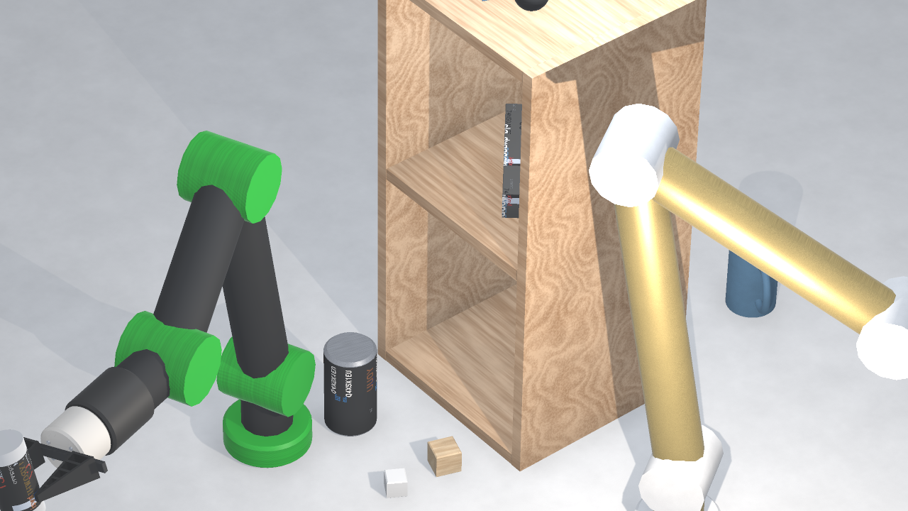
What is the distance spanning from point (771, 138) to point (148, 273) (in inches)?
35.17

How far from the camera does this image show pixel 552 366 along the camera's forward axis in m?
4.73

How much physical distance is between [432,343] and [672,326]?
55.3cm

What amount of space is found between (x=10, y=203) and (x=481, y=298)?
0.67 meters

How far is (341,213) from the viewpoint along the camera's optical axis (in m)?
5.20

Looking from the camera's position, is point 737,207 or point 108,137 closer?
point 737,207

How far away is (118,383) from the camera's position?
4.33 meters

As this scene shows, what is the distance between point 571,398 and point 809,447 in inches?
12.21

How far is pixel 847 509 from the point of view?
4.75 meters

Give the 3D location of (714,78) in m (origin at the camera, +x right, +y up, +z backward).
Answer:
(0.366, 0.249, -5.441)

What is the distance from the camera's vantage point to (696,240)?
5.16 metres

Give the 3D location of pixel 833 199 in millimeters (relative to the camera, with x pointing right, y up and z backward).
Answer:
(513, 76, -5232)

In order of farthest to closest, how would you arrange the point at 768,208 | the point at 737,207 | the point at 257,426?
the point at 768,208, the point at 257,426, the point at 737,207

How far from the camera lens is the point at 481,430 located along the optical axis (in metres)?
4.84

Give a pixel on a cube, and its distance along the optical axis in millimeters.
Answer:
[444,456], 4772 millimeters

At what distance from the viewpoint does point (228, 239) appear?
444.7 cm

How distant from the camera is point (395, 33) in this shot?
15.244 ft

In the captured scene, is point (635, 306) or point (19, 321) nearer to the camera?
point (635, 306)
